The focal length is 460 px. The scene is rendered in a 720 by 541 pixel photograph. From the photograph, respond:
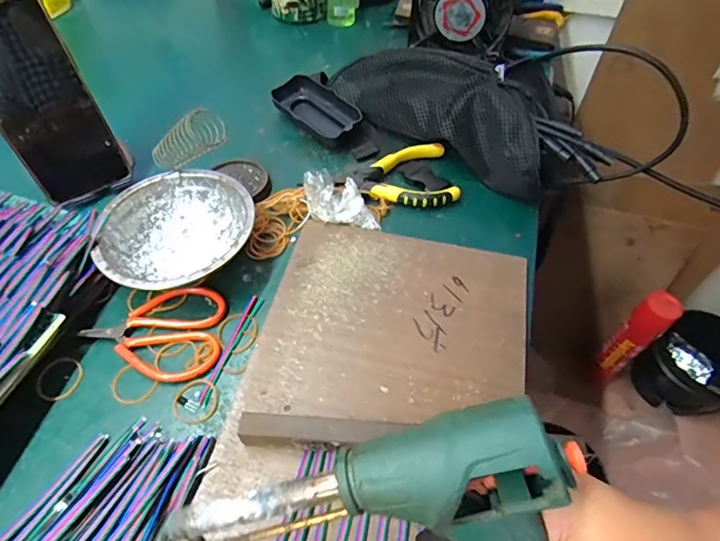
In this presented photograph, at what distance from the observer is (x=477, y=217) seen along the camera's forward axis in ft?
1.476

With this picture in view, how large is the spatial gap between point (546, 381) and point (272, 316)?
0.914 m

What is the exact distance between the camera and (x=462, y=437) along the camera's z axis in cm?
18.3

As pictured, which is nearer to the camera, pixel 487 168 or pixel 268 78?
pixel 487 168

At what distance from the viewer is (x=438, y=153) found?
0.483 m

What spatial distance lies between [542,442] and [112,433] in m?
0.286

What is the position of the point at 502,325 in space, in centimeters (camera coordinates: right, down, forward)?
(11.2, 4.4, 36.5)

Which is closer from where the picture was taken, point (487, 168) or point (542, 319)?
point (487, 168)

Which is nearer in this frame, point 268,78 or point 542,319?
point 268,78

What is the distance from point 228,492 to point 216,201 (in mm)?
250

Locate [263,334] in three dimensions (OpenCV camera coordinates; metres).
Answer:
(-0.075, 0.050, 0.360)

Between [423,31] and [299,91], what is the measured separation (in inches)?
7.81

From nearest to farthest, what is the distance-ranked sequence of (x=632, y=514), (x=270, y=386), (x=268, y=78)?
(x=632, y=514) → (x=270, y=386) → (x=268, y=78)

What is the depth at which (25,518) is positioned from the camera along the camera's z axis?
0.288m

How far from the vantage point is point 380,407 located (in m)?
0.326

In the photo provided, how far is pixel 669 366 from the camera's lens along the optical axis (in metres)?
0.981

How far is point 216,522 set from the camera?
20.4 cm

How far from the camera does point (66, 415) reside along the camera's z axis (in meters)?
0.330

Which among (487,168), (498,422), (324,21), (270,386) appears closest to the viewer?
(498,422)

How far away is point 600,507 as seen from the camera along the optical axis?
0.204m

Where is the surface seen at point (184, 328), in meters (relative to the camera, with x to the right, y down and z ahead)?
(-0.140, 0.046, 0.367)

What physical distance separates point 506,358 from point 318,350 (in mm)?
141

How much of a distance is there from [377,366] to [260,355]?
89 mm
